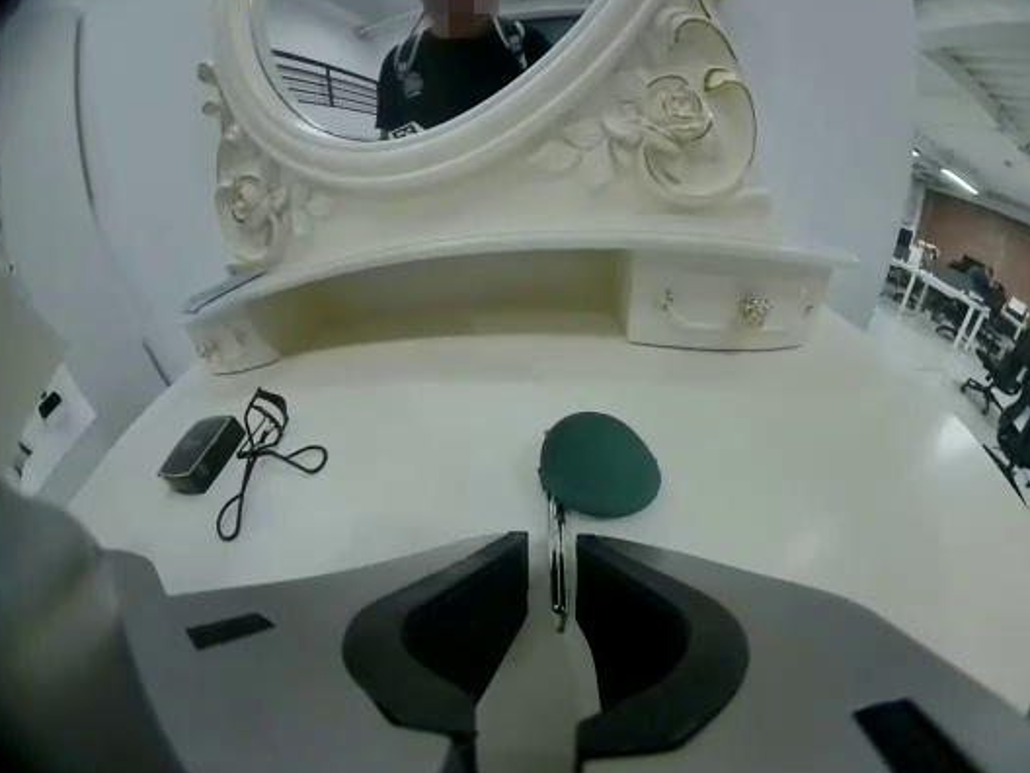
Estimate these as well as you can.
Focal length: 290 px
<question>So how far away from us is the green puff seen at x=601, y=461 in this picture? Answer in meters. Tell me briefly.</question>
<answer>0.12 meters from the camera.</answer>
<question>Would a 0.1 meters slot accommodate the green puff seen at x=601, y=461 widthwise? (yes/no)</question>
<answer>yes</answer>
